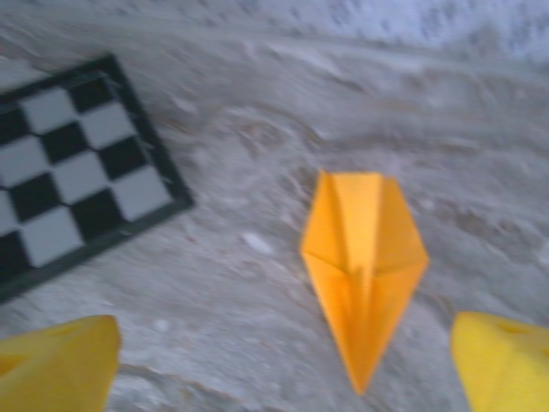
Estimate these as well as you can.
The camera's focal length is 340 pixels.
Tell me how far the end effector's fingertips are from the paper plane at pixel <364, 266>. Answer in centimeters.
21.9 cm
